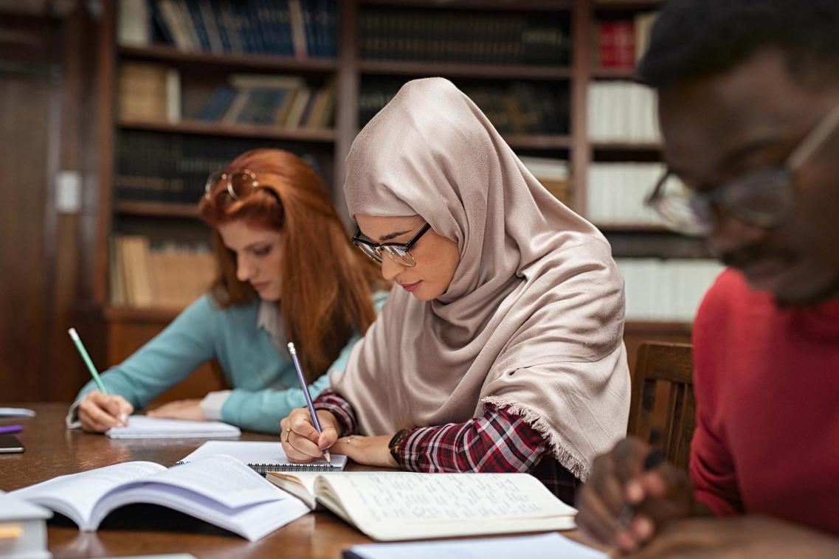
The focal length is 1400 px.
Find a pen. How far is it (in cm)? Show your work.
Pixel: (306, 394)
Edge pixels: (289, 342), (330, 462)
Apparent span = sqrt((330 - 289)^2 + (462 - 342)^2) = 127 px
Physical span ≈ 16.2 cm
Distance from the camera = focal length * physical span / apparent span = 1400 * 16.2 / 127 = 178.6 cm
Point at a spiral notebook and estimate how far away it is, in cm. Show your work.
Pixel: (263, 456)
Edge pixels: (183, 458), (344, 466)
Apparent span = sqrt((344 - 183)^2 + (466 - 458)^2) = 161 px
Physical span ≈ 20.1 cm
Distance from the camera = focal length * physical span / apparent span = 1400 * 20.1 / 161 = 174.8 cm
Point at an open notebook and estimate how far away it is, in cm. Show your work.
Pixel: (430, 502)
Edge pixels: (267, 477), (574, 512)
Apparent span = sqrt((574 - 267)^2 + (512 - 477)^2) = 309 px
Physical span ≈ 30.9 cm
Distance from the camera = focal length * physical span / apparent span = 1400 * 30.9 / 309 = 140.0 cm
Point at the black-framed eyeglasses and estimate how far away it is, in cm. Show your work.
Pixel: (390, 248)
Edge pixels: (353, 243), (410, 248)
Apparent span = sqrt((410 - 353)^2 + (248 - 243)^2) = 57 px
Physical span ≈ 7.4 cm
Distance from the camera = focal length * physical span / apparent span = 1400 * 7.4 / 57 = 181.8 cm
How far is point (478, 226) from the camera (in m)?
1.755
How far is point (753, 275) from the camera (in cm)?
116.7
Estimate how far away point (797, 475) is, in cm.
128.7
